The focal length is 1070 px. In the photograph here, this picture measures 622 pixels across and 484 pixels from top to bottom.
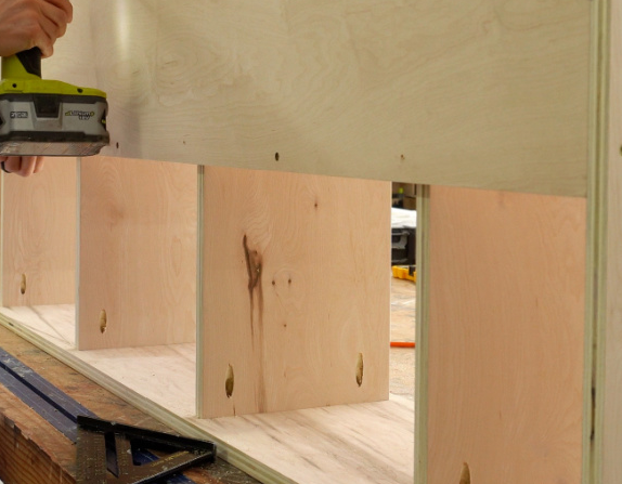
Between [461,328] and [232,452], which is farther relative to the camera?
[232,452]

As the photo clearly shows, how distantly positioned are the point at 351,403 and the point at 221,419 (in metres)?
0.22

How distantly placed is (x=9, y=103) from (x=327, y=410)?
2.19 ft

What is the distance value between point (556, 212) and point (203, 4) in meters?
0.61

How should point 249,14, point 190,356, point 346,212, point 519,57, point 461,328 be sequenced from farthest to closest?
point 190,356 > point 346,212 > point 249,14 > point 461,328 > point 519,57

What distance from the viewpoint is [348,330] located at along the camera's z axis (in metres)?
1.72

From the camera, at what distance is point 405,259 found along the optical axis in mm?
2998

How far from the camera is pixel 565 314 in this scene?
1232mm

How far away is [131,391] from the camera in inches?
70.7

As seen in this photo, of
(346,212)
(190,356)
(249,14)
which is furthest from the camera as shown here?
(190,356)

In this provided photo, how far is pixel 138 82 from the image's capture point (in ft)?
5.76

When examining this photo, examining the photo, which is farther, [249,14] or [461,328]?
[249,14]

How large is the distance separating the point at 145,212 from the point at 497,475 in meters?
1.14

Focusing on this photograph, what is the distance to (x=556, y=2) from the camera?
88 centimetres

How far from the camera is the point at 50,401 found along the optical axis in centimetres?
179

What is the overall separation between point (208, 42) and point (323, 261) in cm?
39

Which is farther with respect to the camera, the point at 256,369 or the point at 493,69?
the point at 256,369

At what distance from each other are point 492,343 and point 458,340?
5 centimetres

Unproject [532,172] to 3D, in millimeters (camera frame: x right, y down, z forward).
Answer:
(191, -60, 916)

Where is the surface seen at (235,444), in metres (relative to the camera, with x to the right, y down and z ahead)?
(-0.10, 0.28, 1.50)

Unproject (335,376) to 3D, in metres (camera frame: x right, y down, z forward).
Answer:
(0.04, 0.21, 1.72)

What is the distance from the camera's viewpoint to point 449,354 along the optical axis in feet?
3.77

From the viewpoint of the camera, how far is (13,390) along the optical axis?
1.85m
